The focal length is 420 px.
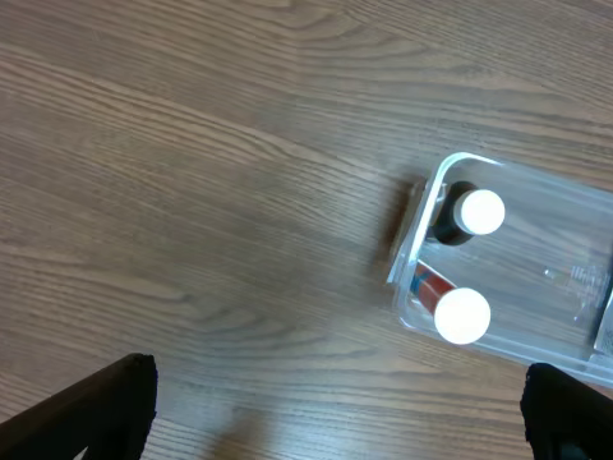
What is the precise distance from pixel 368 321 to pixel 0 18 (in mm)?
422

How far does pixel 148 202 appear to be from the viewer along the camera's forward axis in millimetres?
385

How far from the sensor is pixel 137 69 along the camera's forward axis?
1.247 ft

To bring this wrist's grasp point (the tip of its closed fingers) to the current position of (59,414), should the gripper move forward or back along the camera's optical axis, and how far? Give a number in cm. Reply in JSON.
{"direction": "back", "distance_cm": 2.7}

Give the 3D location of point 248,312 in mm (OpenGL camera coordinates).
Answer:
(-53, -76, -388)

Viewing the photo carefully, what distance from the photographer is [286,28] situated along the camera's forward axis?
1.231 ft

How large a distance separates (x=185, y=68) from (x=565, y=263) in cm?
39.8

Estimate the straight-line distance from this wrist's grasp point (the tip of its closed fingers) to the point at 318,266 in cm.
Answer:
29.0

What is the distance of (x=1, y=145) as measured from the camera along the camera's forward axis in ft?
1.27

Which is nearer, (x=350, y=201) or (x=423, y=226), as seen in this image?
(x=423, y=226)

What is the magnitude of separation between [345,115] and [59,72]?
0.26m

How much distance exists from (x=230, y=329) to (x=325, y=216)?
0.14 m

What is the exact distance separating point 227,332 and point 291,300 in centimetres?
6.6

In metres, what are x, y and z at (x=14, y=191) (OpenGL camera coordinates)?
(-0.259, 0.035, -0.387)

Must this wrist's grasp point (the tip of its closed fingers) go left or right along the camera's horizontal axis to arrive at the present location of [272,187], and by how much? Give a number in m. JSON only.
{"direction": "left", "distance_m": 0.037}

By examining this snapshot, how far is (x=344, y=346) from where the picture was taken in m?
0.39

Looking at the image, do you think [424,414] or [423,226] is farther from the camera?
[424,414]

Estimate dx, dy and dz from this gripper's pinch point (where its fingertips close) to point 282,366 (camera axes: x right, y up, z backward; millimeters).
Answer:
(-28, -93, -295)

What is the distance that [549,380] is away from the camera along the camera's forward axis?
0.08 metres

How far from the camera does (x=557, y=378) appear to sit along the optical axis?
0.260 ft

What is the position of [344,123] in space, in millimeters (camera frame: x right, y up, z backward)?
(35, 97, -378)

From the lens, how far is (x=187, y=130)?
38.2cm

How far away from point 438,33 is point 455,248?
0.20 metres

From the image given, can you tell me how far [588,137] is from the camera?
37.4 centimetres
